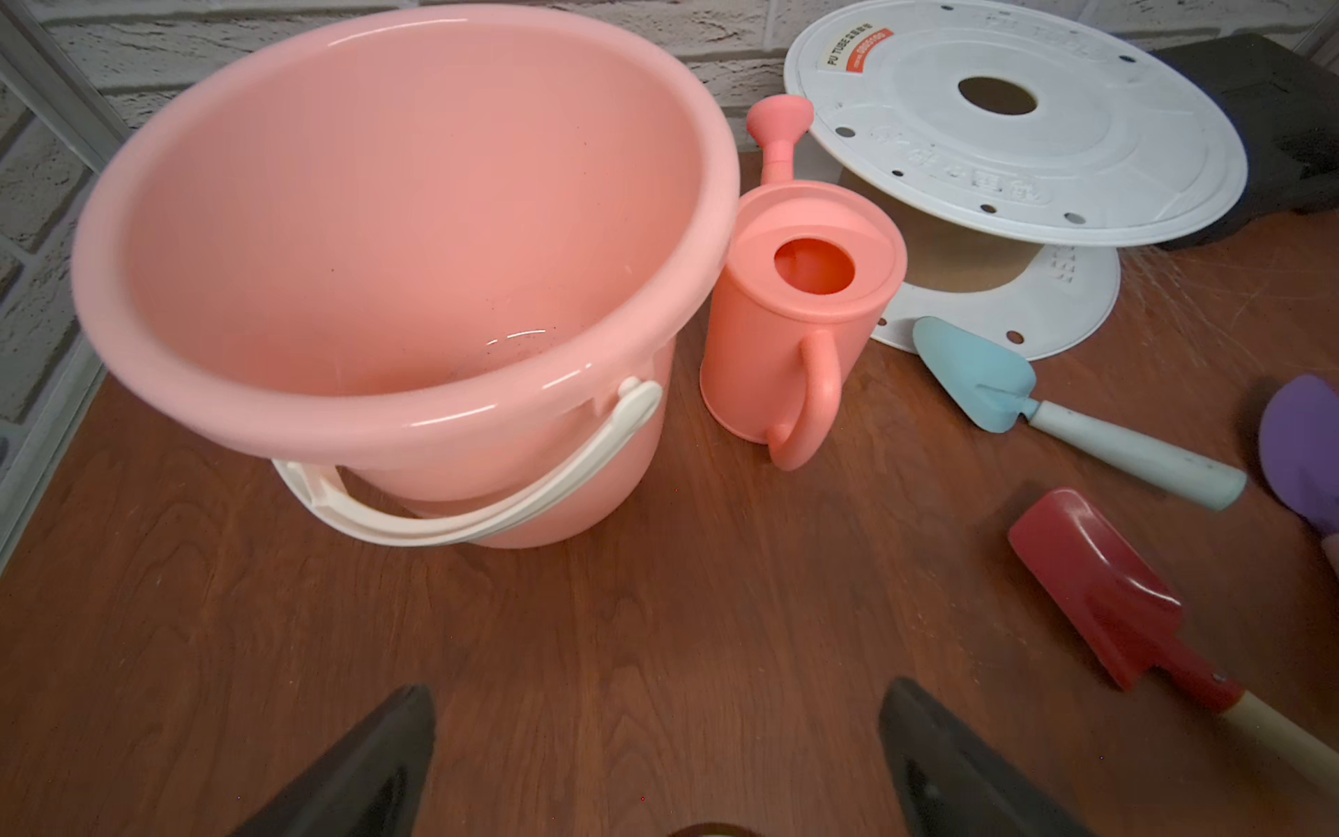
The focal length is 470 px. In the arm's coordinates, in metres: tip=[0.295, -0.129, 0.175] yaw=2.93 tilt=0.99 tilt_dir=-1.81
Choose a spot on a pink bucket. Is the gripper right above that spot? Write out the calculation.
Pink bucket: at (402, 242)
Spot straight below the gripper: (646, 712)
Offset right in the image ≈ -0.138 m
Offset up in the image ≈ 0.208 m
Image right, in the arm's axes = (cos(yaw), sin(yaw)) = (cos(2.93), sin(2.93)) = (-0.978, 0.210)
Image up, in the arm's axes = (-sin(yaw), cos(yaw)) = (-0.210, -0.978)
Move = offset right * image right + offset up * image up = -0.138 * (-0.978, 0.210) + 0.208 * (-0.210, -0.978) = (0.091, -0.232) m
New position = tip + move = (0.295, -0.129) + (0.091, -0.232) = (0.386, -0.361) m
Length of the move = sqrt(0.091^2 + (-0.232)^2) = 0.249 m
Lined up (within 0.02 m)? 0.249 >= 0.02, so no
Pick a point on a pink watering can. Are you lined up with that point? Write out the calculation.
Pink watering can: at (816, 263)
Spot straight below the gripper: (646, 712)
Offset right in the image ≈ 0.085 m
Offset up in the image ≈ 0.191 m
Image right, in the arm's axes = (cos(yaw), sin(yaw)) = (cos(2.93), sin(2.93)) = (-0.978, 0.210)
Image up, in the arm's axes = (-sin(yaw), cos(yaw)) = (-0.210, -0.978)
Move = offset right * image right + offset up * image up = 0.085 * (-0.978, 0.210) + 0.191 * (-0.210, -0.978) = (-0.123, -0.169) m
New position = tip + move = (0.295, -0.129) + (-0.123, -0.169) = (0.172, -0.298) m
Length of the move = sqrt((-0.123)^2 + (-0.169)^2) = 0.209 m
Lined up (within 0.02 m)? 0.209 >= 0.02, so no
